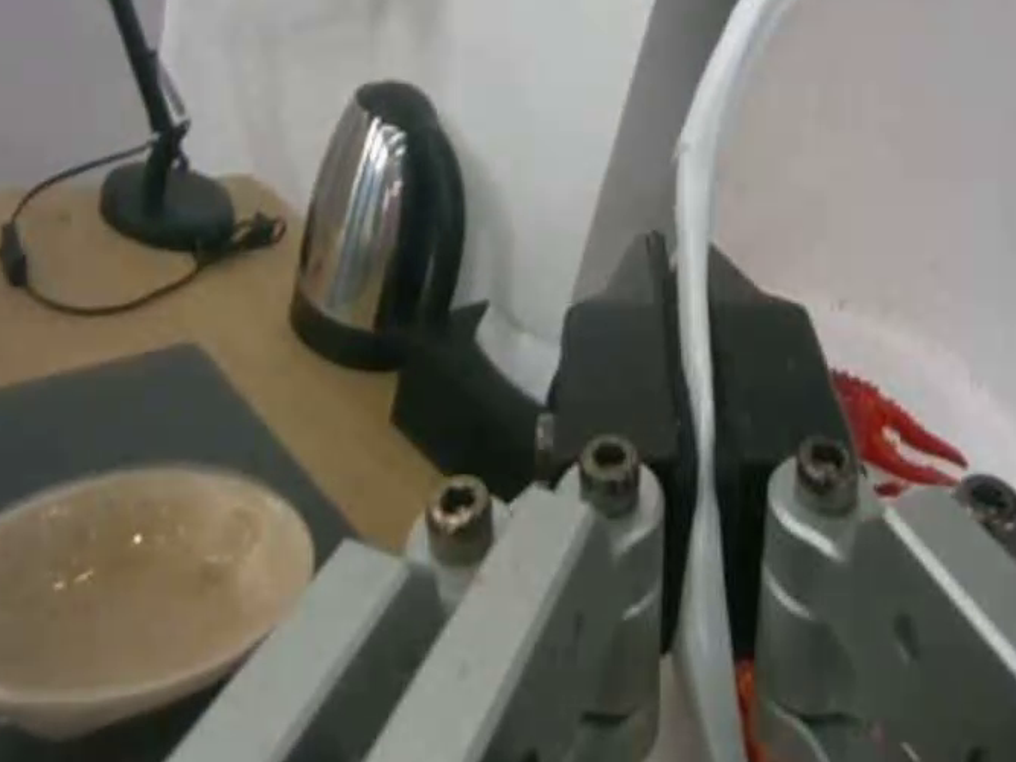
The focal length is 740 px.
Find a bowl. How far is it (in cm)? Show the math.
Pixel: (113, 593)
Opposite edges: (68, 483), (147, 710)
Span in the image = √((147 - 68)² + (710 - 483)²) = 240 px
Real span ≈ 15.2 cm
Depth = focal length × real span / span in the image = 740 × 15.2 / 240 = 46.9 cm
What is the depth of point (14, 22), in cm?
106.5
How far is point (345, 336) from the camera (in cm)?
84.3
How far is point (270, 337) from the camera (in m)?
0.832
